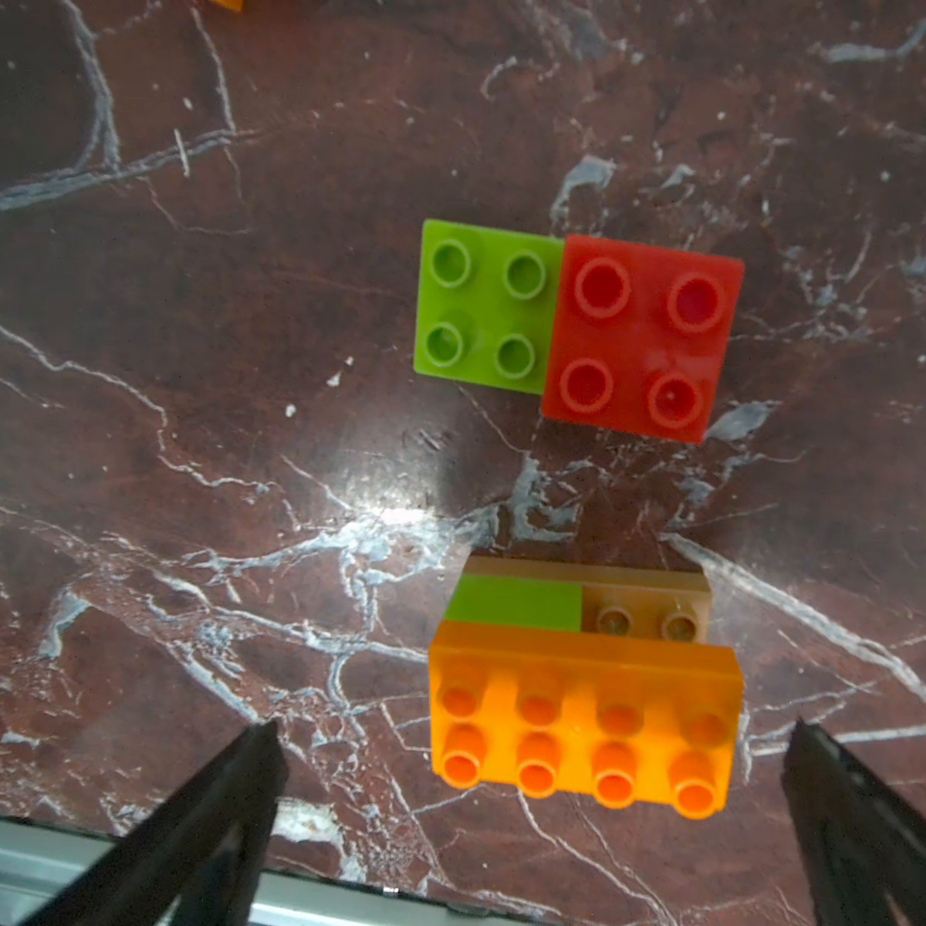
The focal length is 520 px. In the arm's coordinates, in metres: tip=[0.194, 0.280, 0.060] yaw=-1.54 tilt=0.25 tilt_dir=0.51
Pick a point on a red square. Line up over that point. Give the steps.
Red square: at (642, 338)
Spot straight below the gripper: (536, 719)
Gap right in the picture ≈ 0.017 m
Gap up in the picture ≈ 0.069 m
Picture right, in the arm's axes = (cos(yaw), sin(yaw)) = (cos(-1.54), sin(-1.54)) = (0.031, -1.000)
Picture up, in the arm's axes = (-sin(yaw), cos(yaw)) = (1.000, 0.031)
Move = gap right × picture right + gap up × picture up = 0.017 × (0.031, -1.000) + 0.069 × (1.000, 0.031) = (0.070, -0.015) m
New position = tip + move = (0.194, 0.280) + (0.070, -0.015) = (0.264, 0.265) m
Distance to move = √(0.070² + (-0.015)²) = 0.072 m
Lined up before moving (within 0.02 m)? 0.072 ≥ 0.02, so no
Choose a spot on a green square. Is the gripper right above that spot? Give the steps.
Green square: at (487, 309)
Spot straight below the gripper: (536, 719)
Gap right in the picture ≈ -0.015 m
Gap up in the picture ≈ 0.072 m
Picture right, in the arm's axes = (cos(yaw), sin(yaw)) = (cos(-1.54), sin(-1.54)) = (0.031, -1.000)
Picture up, in the arm's axes = (-sin(yaw), cos(yaw)) = (1.000, 0.031)
Move = gap right × picture right + gap up × picture up = -0.015 × (0.031, -1.000) + 0.072 × (1.000, 0.031) = (0.072, 0.017) m
New position = tip + move = (0.194, 0.280) + (0.072, 0.017) = (0.266, 0.297) m
Distance to move = √(0.072² + 0.017²) = 0.074 m
Lined up (within 0.02 m)? 0.074 ≥ 0.02, so no
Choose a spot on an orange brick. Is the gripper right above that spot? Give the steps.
Orange brick: at (584, 722)
Spot straight below the gripper: (536, 719)
Gap right in the picture ≈ 0.010 m
Gap up in the picture ≈ 0.000 m
Picture right, in the arm's axes = (cos(yaw), sin(yaw)) = (cos(-1.54), sin(-1.54)) = (0.031, -1.000)
Picture up, in the arm's axes = (-sin(yaw), cos(yaw)) = (1.000, 0.031)
Move = gap right × picture right + gap up × picture up = 0.010 × (0.031, -1.000) + 0.000 × (1.000, 0.031) = (0.000, -0.010) m
New position = tip + move = (0.194, 0.280) + (0.000, -0.010) = (0.194, 0.270) m
Distance to move = √(0.000² + (-0.010)²) = 0.010 m
Lined up (within 0.02 m)? 0.010 < 0.02, so yes
